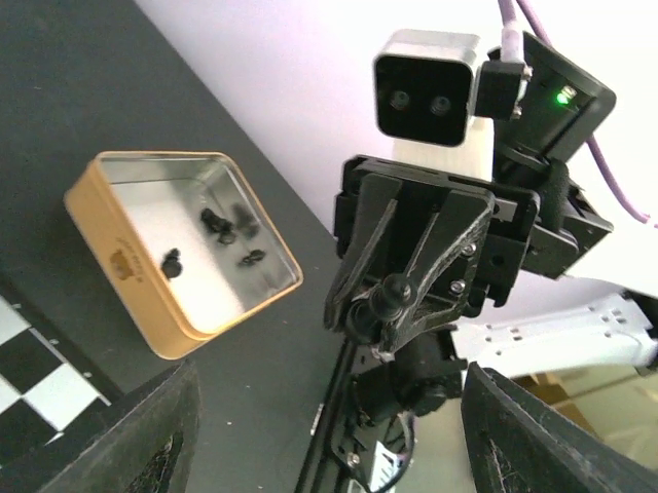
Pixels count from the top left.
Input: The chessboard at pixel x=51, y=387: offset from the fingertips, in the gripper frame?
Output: Left: 18.2 centimetres, down: 12.0 centimetres, forward: 11.8 centimetres
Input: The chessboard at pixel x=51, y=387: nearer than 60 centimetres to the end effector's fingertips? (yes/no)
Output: Yes
